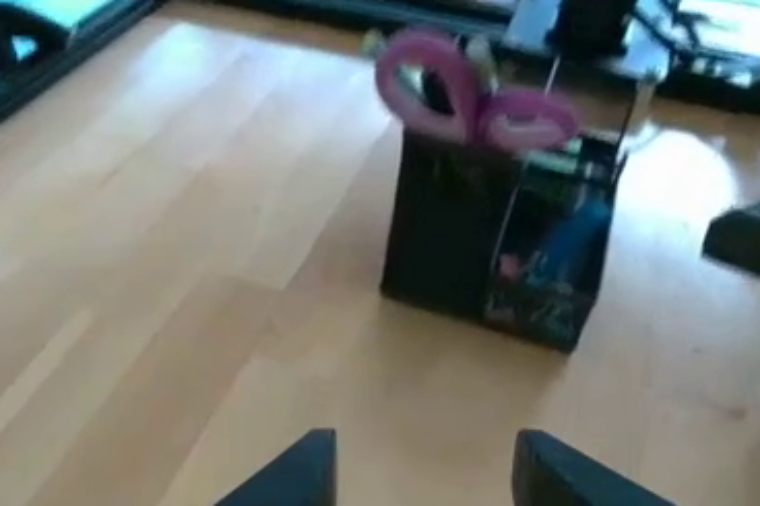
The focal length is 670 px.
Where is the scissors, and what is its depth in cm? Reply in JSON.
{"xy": [517, 120], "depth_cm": 24.8}
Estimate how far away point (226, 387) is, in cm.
31.5
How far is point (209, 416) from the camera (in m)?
0.303
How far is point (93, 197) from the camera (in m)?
0.402
